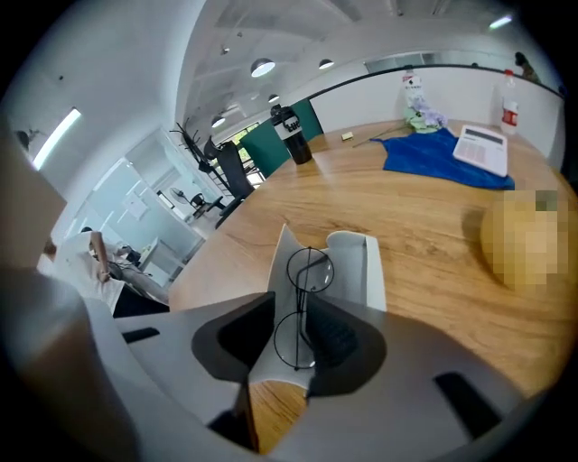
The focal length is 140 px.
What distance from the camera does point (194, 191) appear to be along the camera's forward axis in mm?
3704

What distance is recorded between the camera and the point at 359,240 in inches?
5.84

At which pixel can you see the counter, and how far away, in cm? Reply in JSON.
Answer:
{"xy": [407, 189], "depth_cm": 17.3}

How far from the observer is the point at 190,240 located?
2.548 metres

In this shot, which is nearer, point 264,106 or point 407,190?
point 407,190

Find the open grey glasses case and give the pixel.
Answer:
[363, 272]

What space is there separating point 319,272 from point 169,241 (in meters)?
3.221

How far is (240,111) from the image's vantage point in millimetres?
3921

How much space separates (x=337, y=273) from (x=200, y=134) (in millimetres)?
5560

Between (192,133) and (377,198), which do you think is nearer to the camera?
(377,198)

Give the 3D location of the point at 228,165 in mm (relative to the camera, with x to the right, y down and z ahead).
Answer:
(-550, -577, 1118)

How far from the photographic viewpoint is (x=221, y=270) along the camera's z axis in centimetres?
26.4

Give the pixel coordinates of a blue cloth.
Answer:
(433,155)

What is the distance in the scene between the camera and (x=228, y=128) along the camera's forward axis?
163.13 inches

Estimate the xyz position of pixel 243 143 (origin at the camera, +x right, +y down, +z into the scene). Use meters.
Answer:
(-0.382, -0.715, 0.994)

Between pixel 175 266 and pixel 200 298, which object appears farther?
pixel 175 266

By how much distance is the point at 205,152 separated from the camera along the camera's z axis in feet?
3.414

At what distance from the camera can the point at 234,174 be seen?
1.142m

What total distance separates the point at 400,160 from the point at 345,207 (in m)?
0.177

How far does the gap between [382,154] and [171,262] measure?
293.4 centimetres
